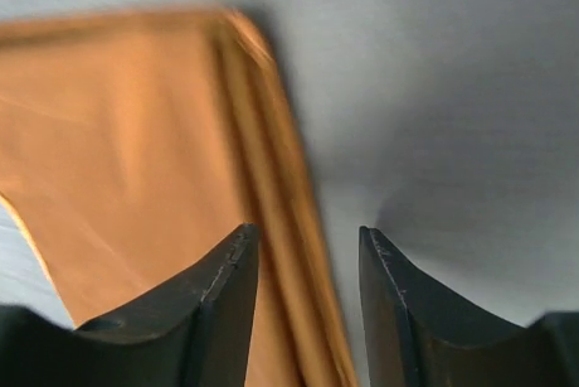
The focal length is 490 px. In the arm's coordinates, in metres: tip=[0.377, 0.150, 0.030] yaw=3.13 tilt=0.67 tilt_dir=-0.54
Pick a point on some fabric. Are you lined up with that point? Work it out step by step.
Fabric: at (130, 135)
Where the gripper would land if it went straight down: (332, 214)
Offset right in the image ≈ -0.092 m
Offset up in the image ≈ 0.005 m
Image right, in the arm's axes = (cos(yaw), sin(yaw)) = (cos(3.13), sin(3.13)) = (-1.000, 0.012)
Image up, in the arm's axes = (-sin(yaw), cos(yaw)) = (-0.012, -1.000)
Move = offset right · image right + offset up · image up = -0.092 · (-1.000, 0.012) + 0.005 · (-0.012, -1.000) = (0.092, -0.006) m
New position = tip + move = (0.377, 0.150) + (0.092, -0.006) = (0.469, 0.144) m
Distance to move = √(0.092² + (-0.006)²) = 0.092 m
Lined up (within 0.02 m)? 0.092 ≥ 0.02, so no
